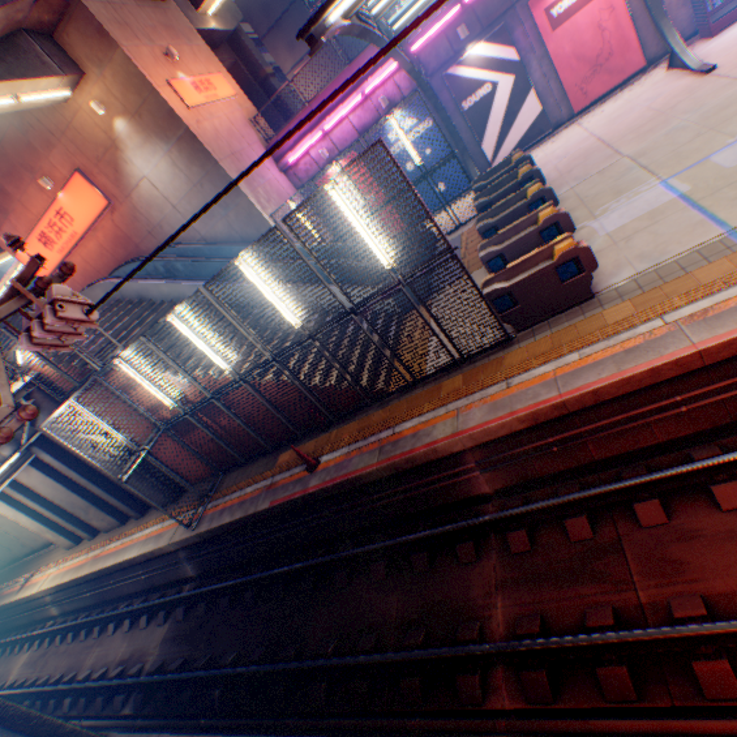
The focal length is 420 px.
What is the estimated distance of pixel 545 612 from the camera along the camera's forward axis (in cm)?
608

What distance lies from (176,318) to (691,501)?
10.6 metres

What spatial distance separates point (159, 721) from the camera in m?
9.04

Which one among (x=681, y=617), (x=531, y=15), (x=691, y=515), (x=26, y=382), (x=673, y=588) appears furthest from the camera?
(x=531, y=15)

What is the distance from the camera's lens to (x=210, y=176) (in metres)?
16.6

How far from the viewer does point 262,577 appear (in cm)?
1039

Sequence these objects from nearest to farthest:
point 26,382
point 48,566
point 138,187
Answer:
point 26,382, point 138,187, point 48,566

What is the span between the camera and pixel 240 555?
11.9 m

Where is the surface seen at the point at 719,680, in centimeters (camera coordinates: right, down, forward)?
(377, 335, 448)

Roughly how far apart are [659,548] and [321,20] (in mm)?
8512

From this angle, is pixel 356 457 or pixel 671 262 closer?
pixel 671 262

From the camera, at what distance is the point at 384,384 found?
10.4 meters

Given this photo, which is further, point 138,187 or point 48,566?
point 48,566

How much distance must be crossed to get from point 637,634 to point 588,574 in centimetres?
114

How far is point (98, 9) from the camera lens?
14.2 metres

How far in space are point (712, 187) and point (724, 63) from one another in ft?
24.0

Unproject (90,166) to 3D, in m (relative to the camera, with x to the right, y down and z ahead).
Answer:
(-11.40, -8.29, 17.16)

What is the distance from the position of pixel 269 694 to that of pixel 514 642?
17.2 feet

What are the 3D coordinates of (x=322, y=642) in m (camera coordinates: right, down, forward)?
(-0.88, 5.32, 8.10)

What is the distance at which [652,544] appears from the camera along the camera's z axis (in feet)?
19.2

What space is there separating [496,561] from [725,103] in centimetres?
1262

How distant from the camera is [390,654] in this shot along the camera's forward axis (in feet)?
22.0

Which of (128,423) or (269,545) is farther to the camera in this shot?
(128,423)
